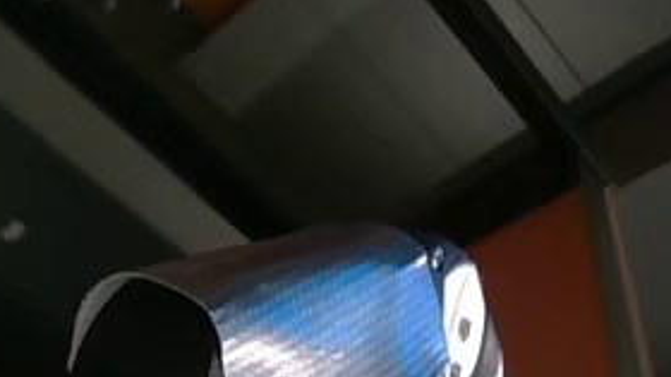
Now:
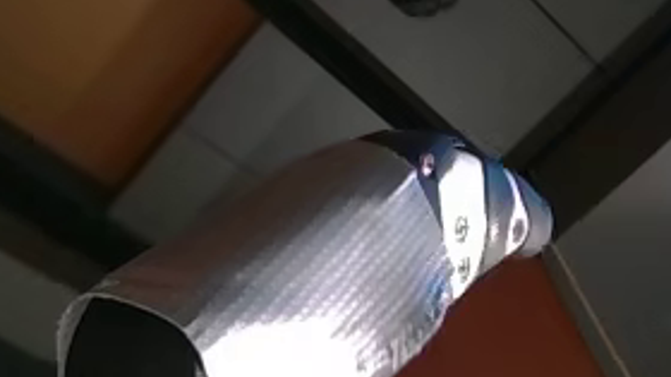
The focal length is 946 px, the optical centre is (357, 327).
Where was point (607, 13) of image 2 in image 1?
out of view
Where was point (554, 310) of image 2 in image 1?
[595, 298]
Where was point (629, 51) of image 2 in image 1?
out of view
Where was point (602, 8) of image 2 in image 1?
out of view
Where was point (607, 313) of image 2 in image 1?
out of view
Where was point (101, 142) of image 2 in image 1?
out of view
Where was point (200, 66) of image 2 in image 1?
out of view
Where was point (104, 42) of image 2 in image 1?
out of view
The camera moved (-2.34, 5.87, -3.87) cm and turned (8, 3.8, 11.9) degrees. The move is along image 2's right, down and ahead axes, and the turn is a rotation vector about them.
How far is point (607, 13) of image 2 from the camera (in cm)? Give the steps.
In image 1: out of view, so can't triangulate
Estimated depth ≈ 241.7 cm
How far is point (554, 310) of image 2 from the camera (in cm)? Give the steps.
In image 1: (595, 298)
Lens distortion: small
Corrected for the turn = (595, 298) rotated by (-8, -3.8, -11.9) degrees = (533, 387)
Shift in y = 387 − 310 = 77 px
Pixels from centre = 387 − 327 = 60 px
Depth = (focal length × move down − pixels from centre × move ahead) ÷ shift = (946 × 5.87 − 60 × (-3.87)) ÷ 77 = (5553.02 − (-232.2)) ÷ 77 = 5785.22 ÷ 77 = 75.1 cm
